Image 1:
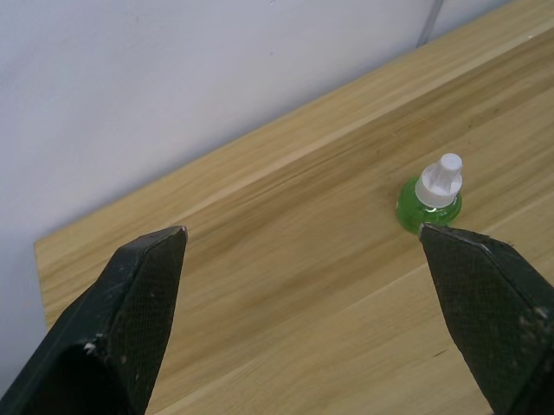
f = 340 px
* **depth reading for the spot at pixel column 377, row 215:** 274 mm
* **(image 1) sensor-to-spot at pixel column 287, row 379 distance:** 227 mm
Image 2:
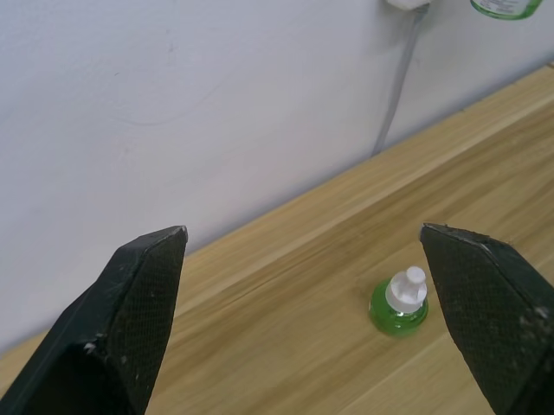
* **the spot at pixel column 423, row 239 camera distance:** 105 mm
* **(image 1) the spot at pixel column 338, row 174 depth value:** 301 mm
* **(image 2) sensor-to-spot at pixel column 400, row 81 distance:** 373 mm
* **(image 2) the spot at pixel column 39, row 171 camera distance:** 220 mm
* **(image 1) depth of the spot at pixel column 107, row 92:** 244 mm
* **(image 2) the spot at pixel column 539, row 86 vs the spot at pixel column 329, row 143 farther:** the spot at pixel column 539, row 86
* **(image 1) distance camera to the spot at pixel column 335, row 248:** 268 mm
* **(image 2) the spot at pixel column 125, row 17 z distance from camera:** 194 mm
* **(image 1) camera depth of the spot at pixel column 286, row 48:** 300 mm
